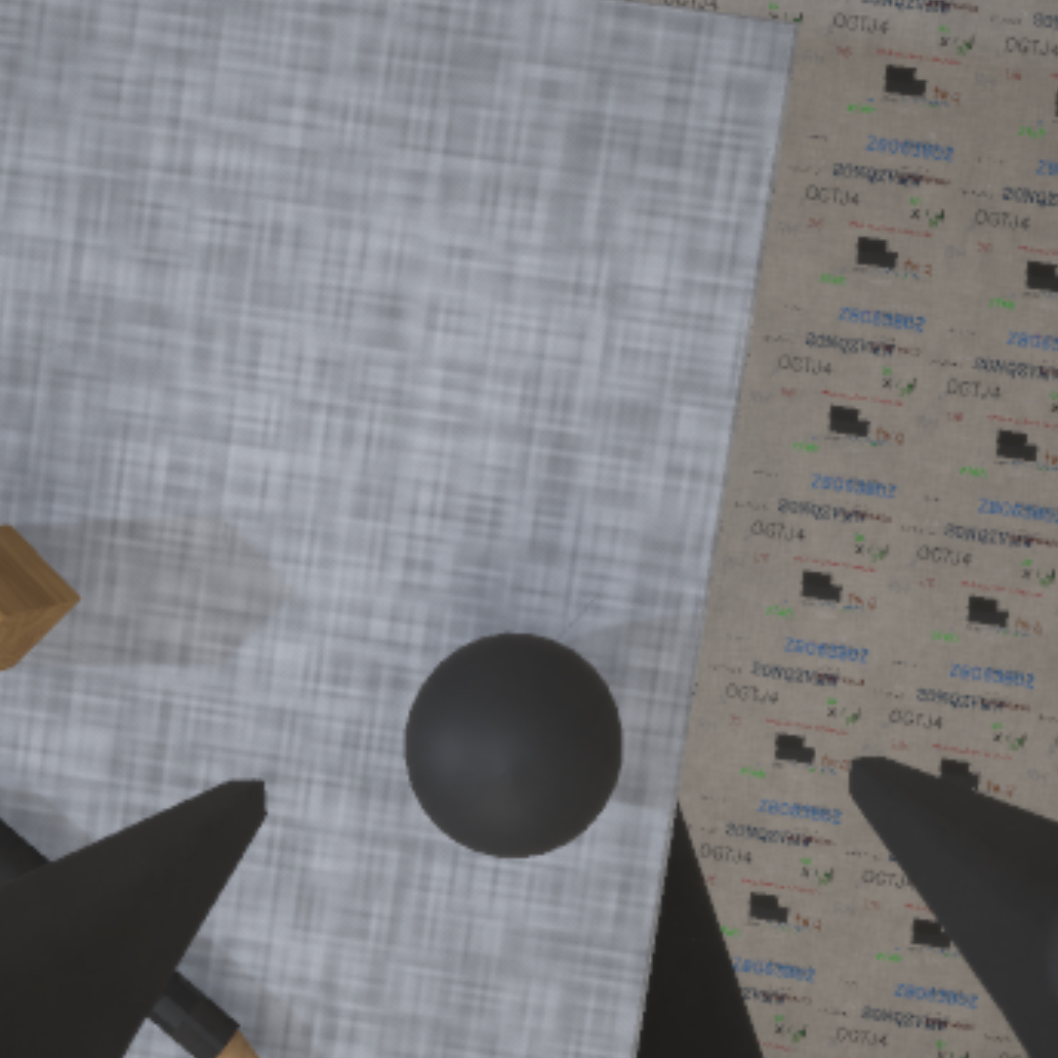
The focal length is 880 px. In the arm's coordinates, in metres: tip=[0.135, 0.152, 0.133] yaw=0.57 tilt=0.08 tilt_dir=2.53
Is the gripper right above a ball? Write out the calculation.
Ball: pixel (515, 745)
Spot straight below the gripper: (562, 695)
Offset right in the image ≈ -0.011 m
Offset up in the image ≈ -0.010 m
Image right, in the arm's axes = (cos(yaw), sin(yaw)) = (cos(0.57), sin(0.57)) = (0.842, 0.540)
Image up, in the arm's axes = (-sin(yaw), cos(yaw)) = (-0.540, 0.842)
Move = offset right × image right + offset up × image up = -0.011 × (0.842, 0.540) + (-0.010) × (-0.540, 0.842) = (-0.004, -0.014) m
Target = tip + move = (0.135, 0.152) + (-0.004, -0.014) = (0.131, 0.138) m
Distance to move = √((-0.004)² + (-0.014)²) = 0.015 m
Lined up (within 0.02 m)? 0.015 < 0.02, so yes
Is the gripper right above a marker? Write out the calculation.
Marker: pixel (179, 998)
Spot straight below the gripper: (562, 695)
Offset right in the image ≈ -0.113 m
Offset up in the image ≈ -0.094 m
Image right, in the arm's axes = (cos(yaw), sin(yaw)) = (cos(0.57), sin(0.57)) = (0.842, 0.540)
Image up, in the arm's axes = (-sin(yaw), cos(yaw)) = (-0.540, 0.842)
Move = offset right × image right + offset up × image up = -0.113 × (0.842, 0.540) + (-0.094) × (-0.540, 0.842) = (-0.044, -0.140) m
Target = tip + move = (0.135, 0.152) + (-0.044, -0.140) = (0.091, 0.012) m
Distance to move = √((-0.044)² + (-0.140)²) = 0.147 m
Lined up (within 0.02 m)? 0.147 ≥ 0.02, so no
